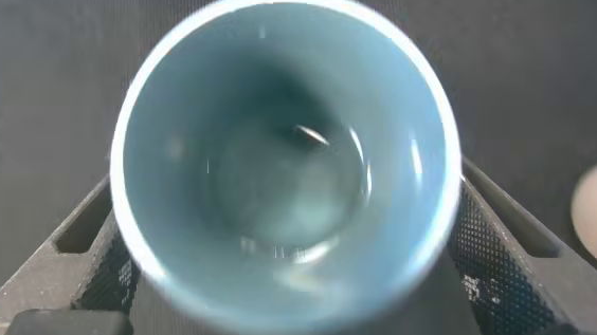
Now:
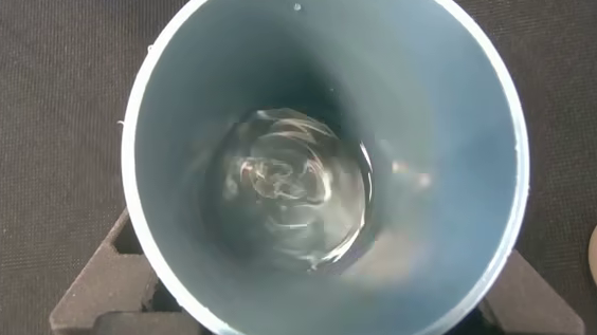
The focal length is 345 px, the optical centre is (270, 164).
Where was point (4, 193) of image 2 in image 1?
[31, 147]
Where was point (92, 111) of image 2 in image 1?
[112, 70]
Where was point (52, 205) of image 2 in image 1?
[76, 158]
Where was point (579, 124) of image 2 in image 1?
[575, 88]
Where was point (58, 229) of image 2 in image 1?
[82, 181]
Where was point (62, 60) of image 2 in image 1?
[82, 21]
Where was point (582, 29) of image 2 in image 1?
out of view
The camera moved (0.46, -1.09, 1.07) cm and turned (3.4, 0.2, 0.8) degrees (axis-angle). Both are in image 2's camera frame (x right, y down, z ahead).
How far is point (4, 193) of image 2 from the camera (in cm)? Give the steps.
Same point in image 1: (31, 147)
Lens distortion: small
Corrected for the turn = (31, 147) rotated by (-3.4, -0.2, -0.8) degrees = (29, 171)
Shift in x = 29 − 4 = 25 px
Pixels from centre = 29 − 270 = -241 px
Depth = (focal length × move right − pixels from centre × move ahead) ÷ shift = (345 × 0.46 − (-241) × 1.07) ÷ 25 = (158.7 − (-257.87)) ÷ 25 = 416.57 ÷ 25 = 16.7 cm
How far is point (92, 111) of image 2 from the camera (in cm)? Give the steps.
Same point in image 1: (112, 70)
Lens distortion: small
Corrected for the turn = (112, 70) rotated by (-3.4, -0.2, -0.8) degrees = (112, 94)
Shift in x = 112 − 92 = 20 px
Pixels from centre = 112 − 270 = -158 px
Depth = (focal length × move right − pixels from centre × move ahead) ÷ shift = (345 × 0.46 − (-158) × 1.07) ÷ 20 = (158.7 − (-169.06)) ÷ 20 = 327.76 ÷ 20 = 16.4 cm
